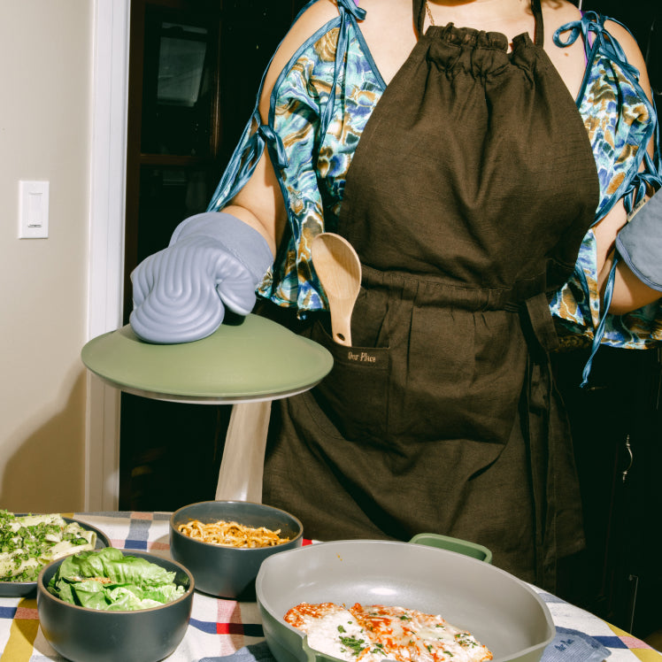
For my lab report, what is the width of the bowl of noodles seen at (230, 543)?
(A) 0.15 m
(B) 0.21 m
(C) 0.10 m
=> A
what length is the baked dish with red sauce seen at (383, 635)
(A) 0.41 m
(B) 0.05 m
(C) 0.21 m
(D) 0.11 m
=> C
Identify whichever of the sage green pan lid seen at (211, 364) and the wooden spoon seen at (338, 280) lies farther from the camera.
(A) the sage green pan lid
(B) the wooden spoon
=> B
